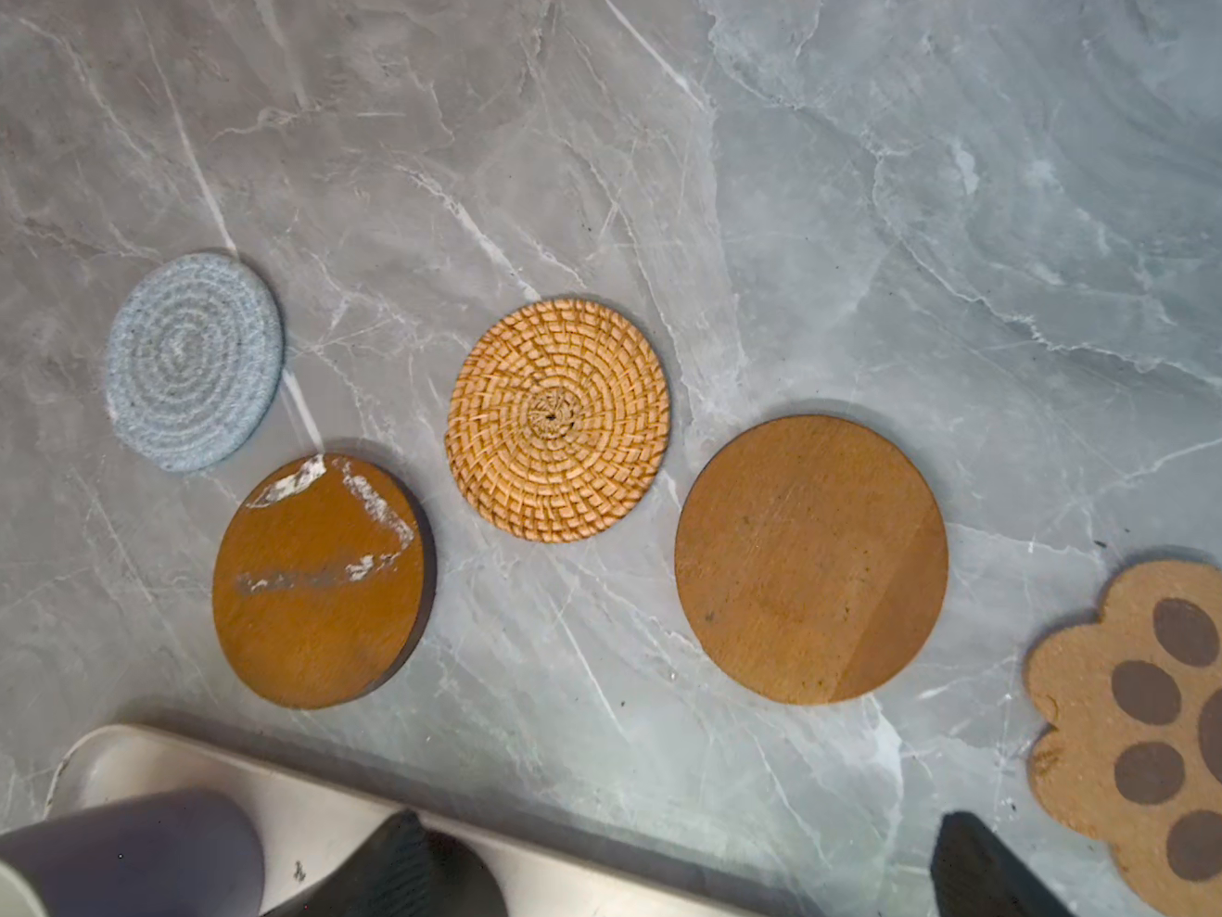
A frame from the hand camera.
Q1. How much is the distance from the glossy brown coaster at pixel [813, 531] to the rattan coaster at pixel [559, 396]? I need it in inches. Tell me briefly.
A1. Roughly 5.0 in in a straight line.

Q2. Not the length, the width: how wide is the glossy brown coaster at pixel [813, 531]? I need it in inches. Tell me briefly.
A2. roughly 4.3 in

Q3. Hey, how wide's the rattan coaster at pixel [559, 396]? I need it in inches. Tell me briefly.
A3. Something like 4.2 in.

